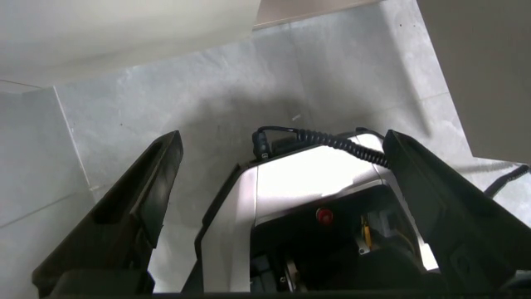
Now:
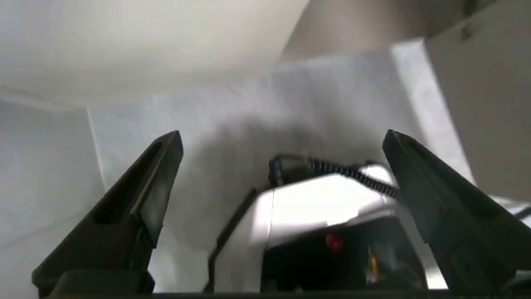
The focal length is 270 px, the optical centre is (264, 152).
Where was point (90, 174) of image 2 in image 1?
[66, 159]
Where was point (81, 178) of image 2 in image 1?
[55, 163]
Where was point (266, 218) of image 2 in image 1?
[252, 196]
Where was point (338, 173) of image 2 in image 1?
[326, 144]
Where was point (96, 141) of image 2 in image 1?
[68, 123]
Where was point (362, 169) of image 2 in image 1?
[352, 138]
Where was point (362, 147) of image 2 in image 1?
[353, 113]
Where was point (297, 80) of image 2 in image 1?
[281, 44]
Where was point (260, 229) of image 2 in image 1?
[245, 207]
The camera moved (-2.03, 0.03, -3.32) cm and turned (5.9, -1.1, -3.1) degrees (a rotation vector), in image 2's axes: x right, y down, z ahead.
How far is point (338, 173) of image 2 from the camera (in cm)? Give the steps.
Match in image 1: (326, 144)
Lens distortion: small
Corrected for the turn = (326, 144) rotated by (-5.9, 1.1, 3.1) degrees = (331, 175)
Shift in x = 331 - 338 = -7 px, too small to triangulate
Depth ≈ 46.2 cm
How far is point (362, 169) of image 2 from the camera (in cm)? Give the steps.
Match in image 1: (352, 138)
Lens distortion: small
Corrected for the turn = (352, 138) rotated by (-5.9, 1.1, 3.1) degrees = (358, 171)
Shift in x = 358 - 362 = -4 px, too small to triangulate
Depth ≈ 47.5 cm
